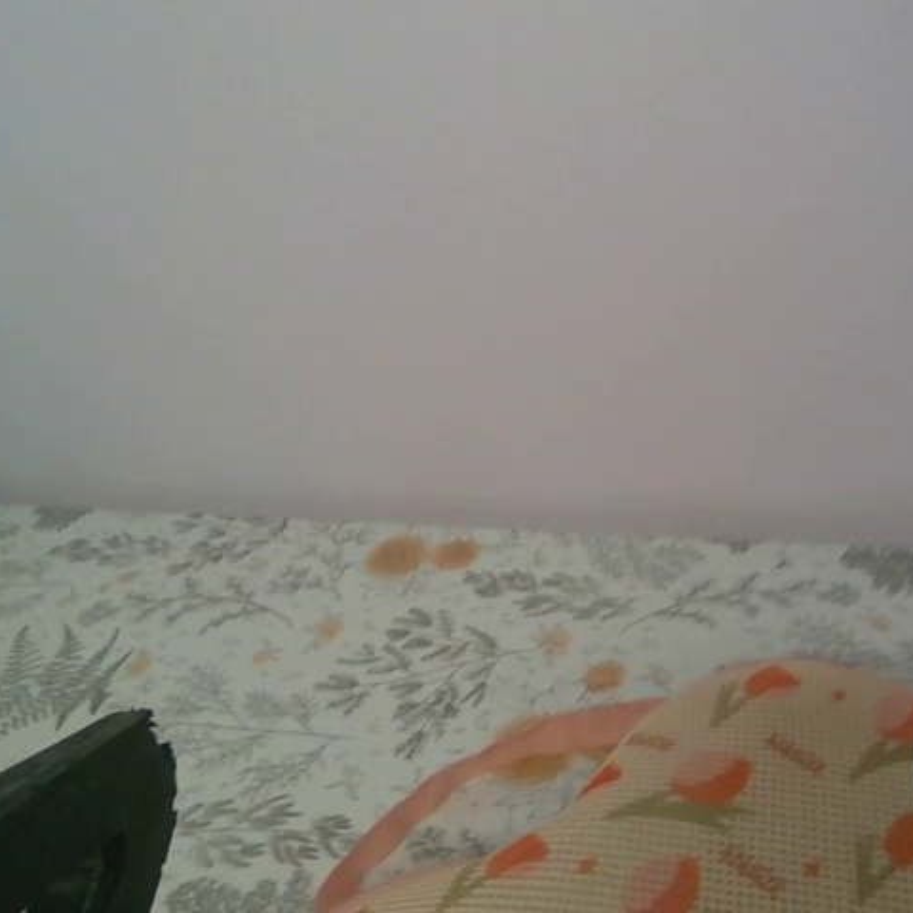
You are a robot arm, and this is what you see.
If this photo were rotated 180 degrees, would the bag @ (746,809) end up right of centre? -> no
If the bag @ (746,809) were pushed to the right in the image, would it end up nearer the photo's centre? -> no
